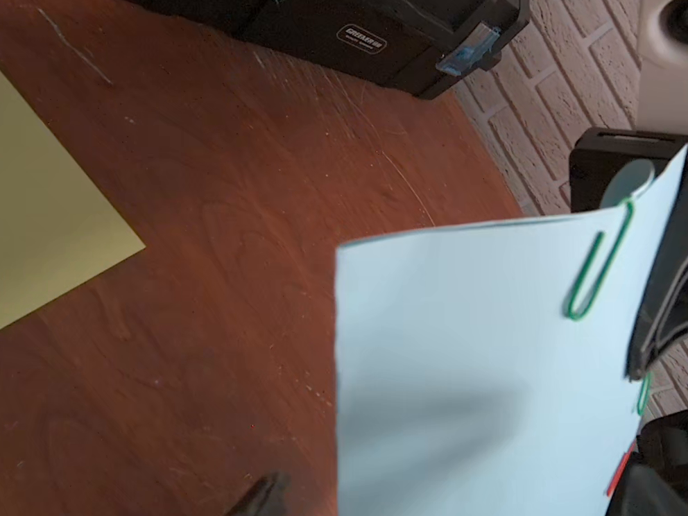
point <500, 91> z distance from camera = 67 centimetres.
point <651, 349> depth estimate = 14 centimetres.
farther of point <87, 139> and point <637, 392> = Point <87, 139>.
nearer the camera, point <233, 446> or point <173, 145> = Point <233, 446>.
